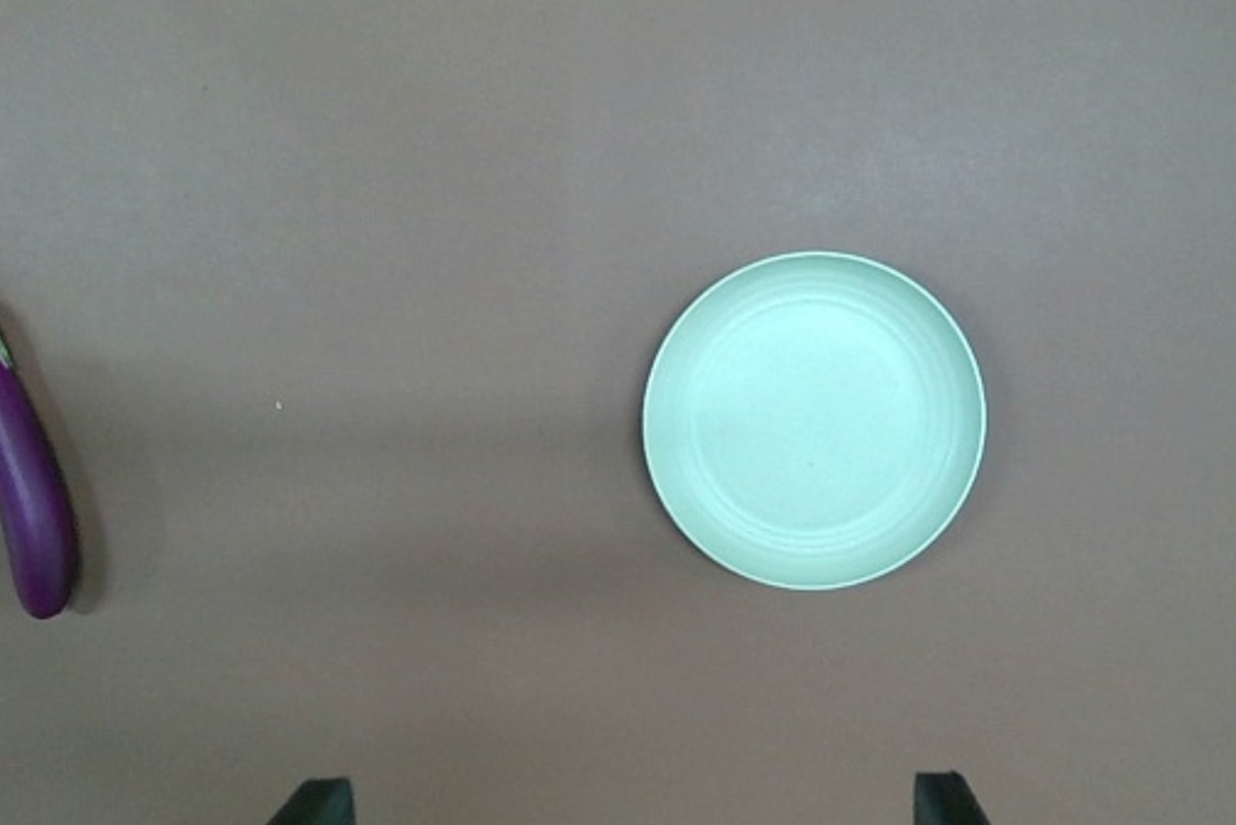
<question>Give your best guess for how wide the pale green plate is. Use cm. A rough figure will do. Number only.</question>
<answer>22</answer>
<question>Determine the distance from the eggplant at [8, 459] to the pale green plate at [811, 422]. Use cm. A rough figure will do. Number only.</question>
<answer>54</answer>
